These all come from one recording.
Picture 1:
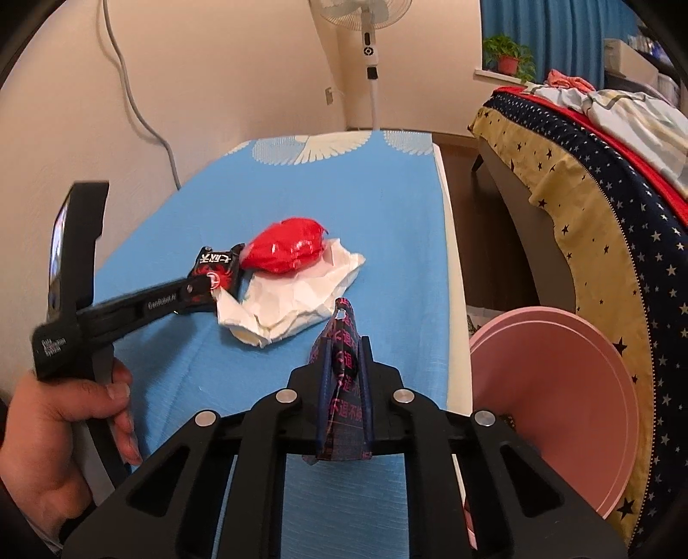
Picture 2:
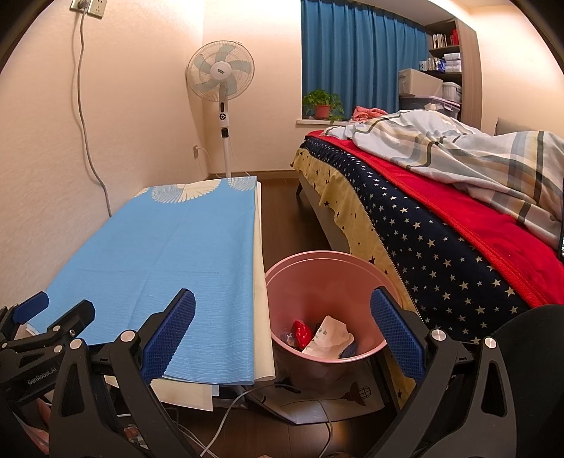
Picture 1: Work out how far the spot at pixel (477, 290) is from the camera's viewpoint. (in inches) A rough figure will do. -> 25 inches
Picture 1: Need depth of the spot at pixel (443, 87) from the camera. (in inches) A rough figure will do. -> 42 inches
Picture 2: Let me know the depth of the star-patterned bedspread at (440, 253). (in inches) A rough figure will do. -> 9 inches
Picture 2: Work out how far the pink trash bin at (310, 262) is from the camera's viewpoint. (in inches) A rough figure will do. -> 17 inches
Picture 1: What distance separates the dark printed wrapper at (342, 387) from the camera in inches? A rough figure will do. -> 4 inches
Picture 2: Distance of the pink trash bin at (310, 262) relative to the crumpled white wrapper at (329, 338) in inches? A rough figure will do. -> 7 inches
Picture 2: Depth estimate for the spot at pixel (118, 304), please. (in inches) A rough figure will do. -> 10 inches
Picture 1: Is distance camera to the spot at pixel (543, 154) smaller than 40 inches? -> yes
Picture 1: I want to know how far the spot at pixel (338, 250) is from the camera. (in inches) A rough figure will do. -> 9 inches
